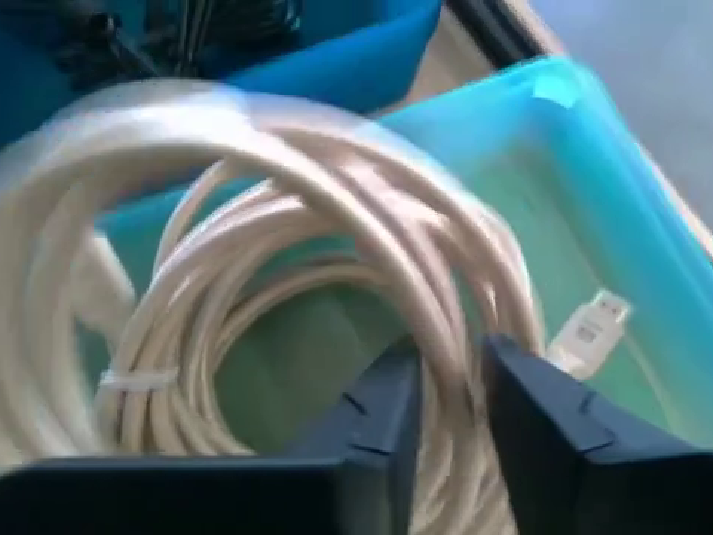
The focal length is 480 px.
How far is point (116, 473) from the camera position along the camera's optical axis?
0.037m

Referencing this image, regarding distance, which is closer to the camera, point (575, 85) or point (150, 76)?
point (575, 85)

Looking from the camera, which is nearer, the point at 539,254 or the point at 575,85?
the point at 575,85

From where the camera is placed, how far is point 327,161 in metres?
0.113

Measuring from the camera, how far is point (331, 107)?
0.239m

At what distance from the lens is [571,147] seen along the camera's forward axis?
0.208m

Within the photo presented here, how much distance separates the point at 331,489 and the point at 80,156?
106 millimetres

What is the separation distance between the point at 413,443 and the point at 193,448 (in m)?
0.095

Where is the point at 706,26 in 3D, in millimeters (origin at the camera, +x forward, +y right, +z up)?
(1291, 1025, 710)

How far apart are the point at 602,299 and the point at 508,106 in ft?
0.298

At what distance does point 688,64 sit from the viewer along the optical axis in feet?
4.113

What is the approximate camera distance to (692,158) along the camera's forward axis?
1.165 metres

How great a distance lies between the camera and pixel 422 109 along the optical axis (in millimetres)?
190

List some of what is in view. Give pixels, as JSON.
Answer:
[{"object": "coiled white USB cable", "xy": [299, 254]}]

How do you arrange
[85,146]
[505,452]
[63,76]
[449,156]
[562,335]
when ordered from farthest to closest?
[63,76] > [449,156] > [562,335] > [85,146] > [505,452]

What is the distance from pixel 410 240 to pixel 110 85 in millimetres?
203

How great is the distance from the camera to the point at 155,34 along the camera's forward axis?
0.255 m

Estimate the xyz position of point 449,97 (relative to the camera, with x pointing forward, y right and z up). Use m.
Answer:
(0.192, 0.038, 0.069)
